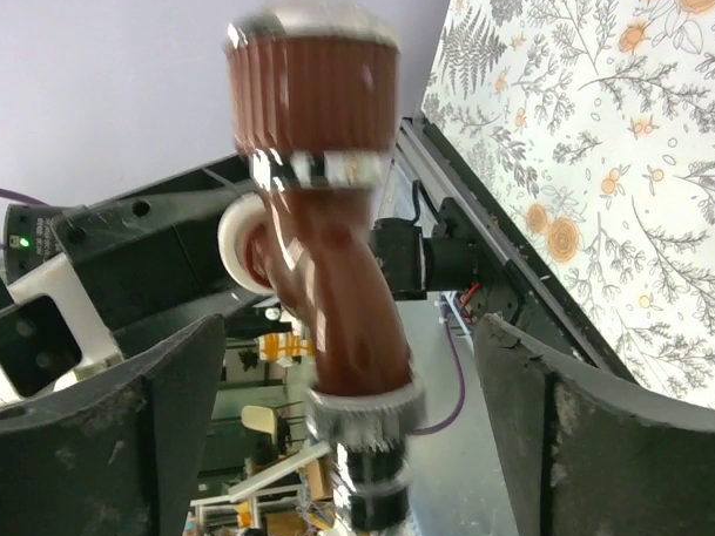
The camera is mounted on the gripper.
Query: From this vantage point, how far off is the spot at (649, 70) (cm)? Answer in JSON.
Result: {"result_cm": 32.1}
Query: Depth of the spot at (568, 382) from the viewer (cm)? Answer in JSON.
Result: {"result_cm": 8.9}
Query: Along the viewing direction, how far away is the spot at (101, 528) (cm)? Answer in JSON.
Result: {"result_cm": 7.7}
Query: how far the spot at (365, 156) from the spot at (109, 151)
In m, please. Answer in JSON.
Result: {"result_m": 0.697}
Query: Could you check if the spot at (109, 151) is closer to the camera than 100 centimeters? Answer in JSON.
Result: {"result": true}
